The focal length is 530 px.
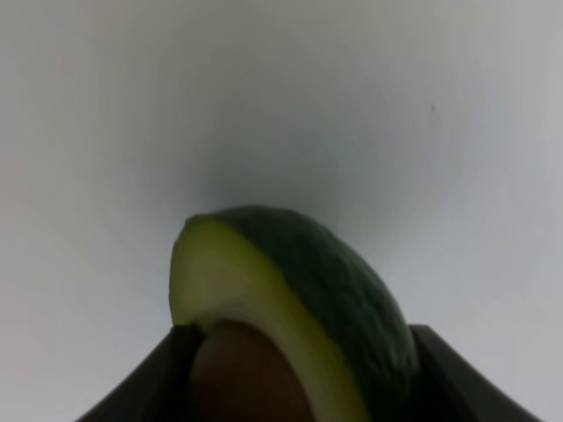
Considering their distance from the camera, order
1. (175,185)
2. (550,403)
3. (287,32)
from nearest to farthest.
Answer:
(287,32)
(175,185)
(550,403)

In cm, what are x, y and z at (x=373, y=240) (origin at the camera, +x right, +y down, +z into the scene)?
(2.4, 0.9, 14.1)

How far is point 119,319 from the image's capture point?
161 mm

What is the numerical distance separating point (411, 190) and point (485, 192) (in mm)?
18

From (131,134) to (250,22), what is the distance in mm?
40

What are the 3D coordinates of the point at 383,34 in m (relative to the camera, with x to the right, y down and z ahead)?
(0.022, -0.037, 0.115)

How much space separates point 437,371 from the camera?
0.084 m

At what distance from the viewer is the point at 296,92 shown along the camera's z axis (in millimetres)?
122

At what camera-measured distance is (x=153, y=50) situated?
120 mm

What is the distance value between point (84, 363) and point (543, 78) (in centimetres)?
15.2

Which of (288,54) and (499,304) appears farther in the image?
(499,304)

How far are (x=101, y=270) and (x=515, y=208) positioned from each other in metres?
0.112

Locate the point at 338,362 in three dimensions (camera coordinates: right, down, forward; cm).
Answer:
(0.8, 2.2, 7.7)

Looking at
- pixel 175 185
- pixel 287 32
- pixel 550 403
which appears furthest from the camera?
pixel 550 403

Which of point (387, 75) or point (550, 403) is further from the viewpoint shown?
point (550, 403)

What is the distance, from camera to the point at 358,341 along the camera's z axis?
0.257 feet

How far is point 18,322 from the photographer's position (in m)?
0.164

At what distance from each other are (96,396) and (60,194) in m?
0.076

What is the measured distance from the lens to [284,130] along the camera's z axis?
12.7 centimetres

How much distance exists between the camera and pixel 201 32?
117 millimetres

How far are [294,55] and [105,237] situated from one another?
0.235ft

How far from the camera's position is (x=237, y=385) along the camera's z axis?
86mm

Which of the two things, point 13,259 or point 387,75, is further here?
point 13,259
